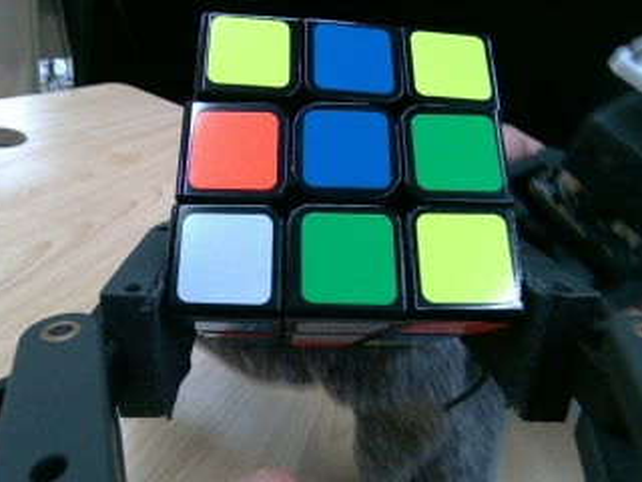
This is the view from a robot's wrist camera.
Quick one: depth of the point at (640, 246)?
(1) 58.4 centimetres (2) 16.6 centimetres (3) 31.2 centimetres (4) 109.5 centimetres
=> 2
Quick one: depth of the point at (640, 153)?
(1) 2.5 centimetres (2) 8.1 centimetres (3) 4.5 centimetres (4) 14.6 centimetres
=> 4
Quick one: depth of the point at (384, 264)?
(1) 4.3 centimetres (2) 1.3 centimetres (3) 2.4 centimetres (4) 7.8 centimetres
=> 4
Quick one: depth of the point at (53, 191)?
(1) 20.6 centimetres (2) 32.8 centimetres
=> 2
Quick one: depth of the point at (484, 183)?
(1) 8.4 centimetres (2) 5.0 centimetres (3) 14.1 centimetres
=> 1
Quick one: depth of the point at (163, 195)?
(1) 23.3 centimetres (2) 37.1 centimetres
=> 2
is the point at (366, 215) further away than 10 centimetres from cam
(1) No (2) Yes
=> 1
